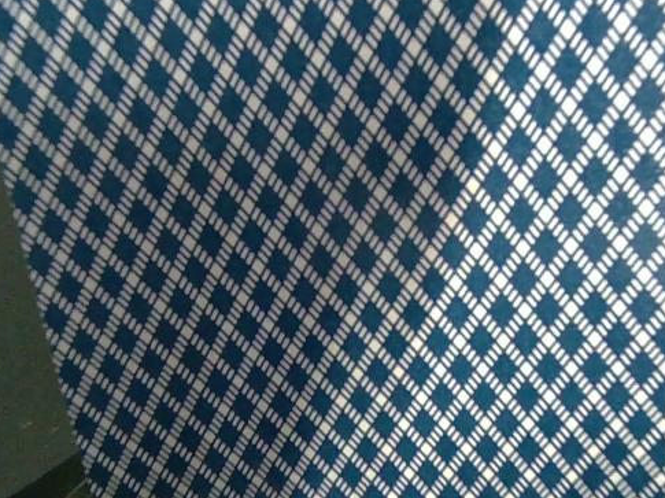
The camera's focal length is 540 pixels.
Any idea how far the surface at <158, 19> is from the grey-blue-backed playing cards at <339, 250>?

0.023 metres.

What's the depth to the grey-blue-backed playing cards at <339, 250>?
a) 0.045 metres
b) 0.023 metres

a)

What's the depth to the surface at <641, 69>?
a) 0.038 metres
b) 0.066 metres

a)

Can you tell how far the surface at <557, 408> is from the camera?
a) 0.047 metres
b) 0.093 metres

a)

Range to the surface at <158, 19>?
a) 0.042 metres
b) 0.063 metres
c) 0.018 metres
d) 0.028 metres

a)

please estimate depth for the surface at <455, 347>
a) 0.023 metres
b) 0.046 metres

b)

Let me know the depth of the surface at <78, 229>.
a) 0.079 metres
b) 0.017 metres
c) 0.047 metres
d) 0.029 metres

c)

